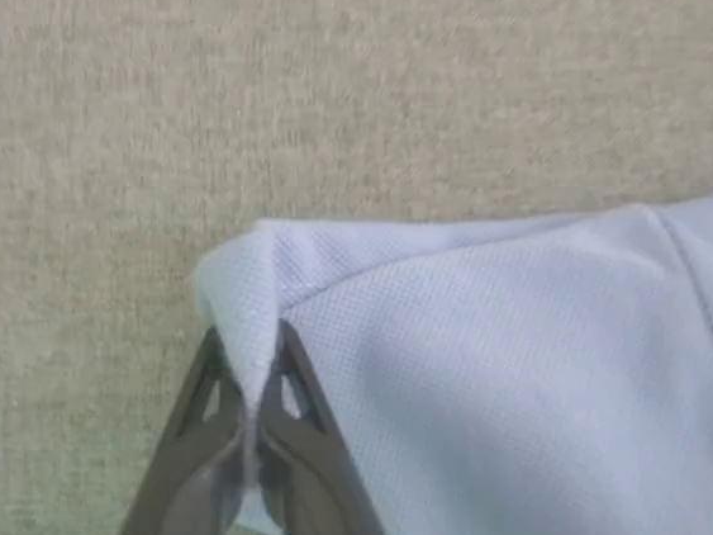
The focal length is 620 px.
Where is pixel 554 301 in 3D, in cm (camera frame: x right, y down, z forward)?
(3.8, 0.7, 13.0)

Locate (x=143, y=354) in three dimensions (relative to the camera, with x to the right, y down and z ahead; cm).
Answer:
(-4.2, 1.7, 11.7)

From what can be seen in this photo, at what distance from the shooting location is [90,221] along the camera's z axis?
0.399ft

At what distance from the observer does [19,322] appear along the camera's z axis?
0.12 m

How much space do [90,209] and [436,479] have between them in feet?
0.29

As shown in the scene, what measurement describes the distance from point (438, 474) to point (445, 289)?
3.5 centimetres

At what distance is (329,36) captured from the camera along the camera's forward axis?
134 millimetres

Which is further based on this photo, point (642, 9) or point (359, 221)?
point (642, 9)

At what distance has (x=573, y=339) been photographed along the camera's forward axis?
12.9 centimetres

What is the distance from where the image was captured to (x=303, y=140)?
0.422 feet

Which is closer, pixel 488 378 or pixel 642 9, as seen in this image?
pixel 488 378

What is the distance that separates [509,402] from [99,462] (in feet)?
0.26

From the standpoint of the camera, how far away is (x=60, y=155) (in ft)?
0.41

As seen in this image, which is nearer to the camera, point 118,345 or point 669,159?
point 118,345

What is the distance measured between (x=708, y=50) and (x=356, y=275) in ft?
0.29

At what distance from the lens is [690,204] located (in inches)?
5.40

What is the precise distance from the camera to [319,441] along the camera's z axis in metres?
0.08

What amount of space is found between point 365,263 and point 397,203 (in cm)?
1.4

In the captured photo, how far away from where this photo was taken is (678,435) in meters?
0.13

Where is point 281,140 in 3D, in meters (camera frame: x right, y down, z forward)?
(-0.015, -0.026, 0.128)

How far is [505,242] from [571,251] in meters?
0.01
